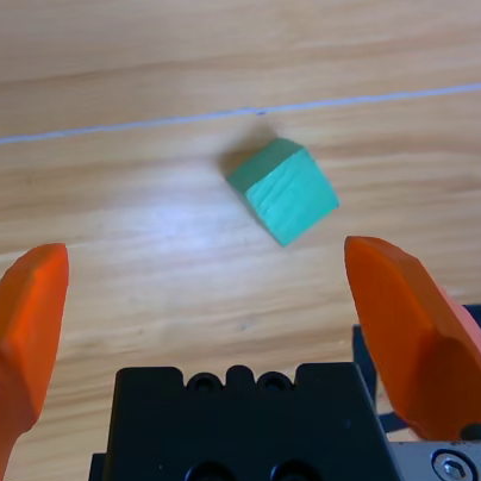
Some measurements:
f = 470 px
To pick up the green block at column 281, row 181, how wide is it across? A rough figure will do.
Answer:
4 centimeters.
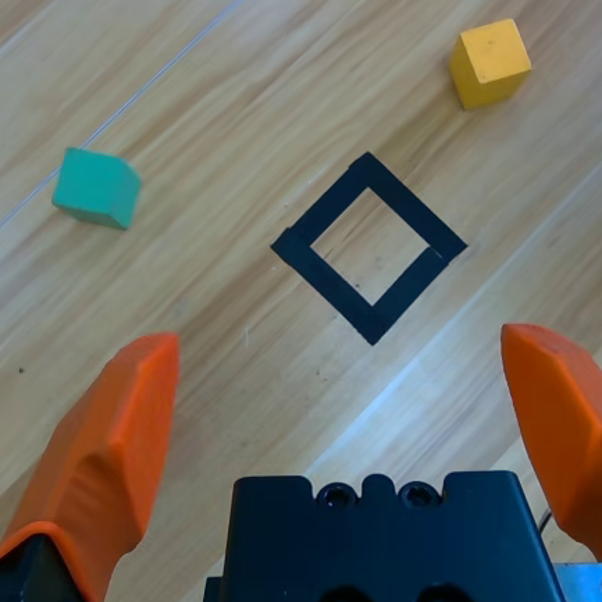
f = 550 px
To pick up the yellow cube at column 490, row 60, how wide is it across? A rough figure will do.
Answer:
5 centimeters.
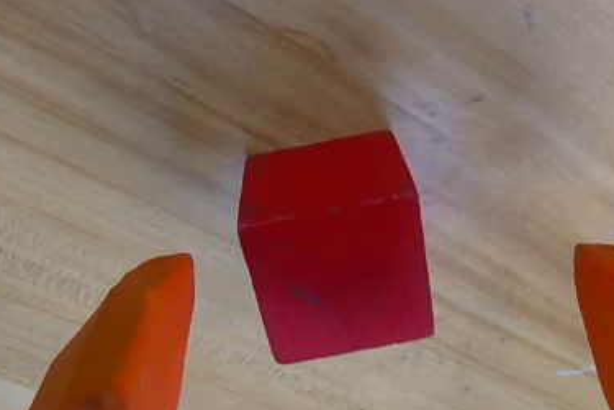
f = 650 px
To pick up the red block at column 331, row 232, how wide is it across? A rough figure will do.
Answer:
4 centimeters.
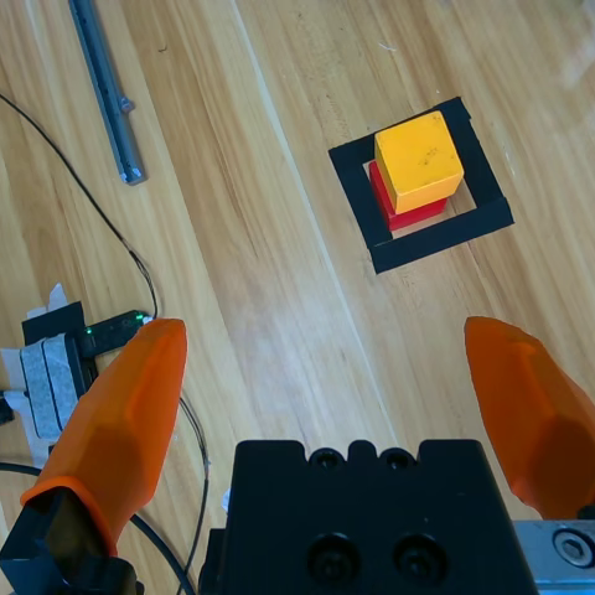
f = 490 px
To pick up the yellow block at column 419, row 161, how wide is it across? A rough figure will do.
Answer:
4 centimeters.
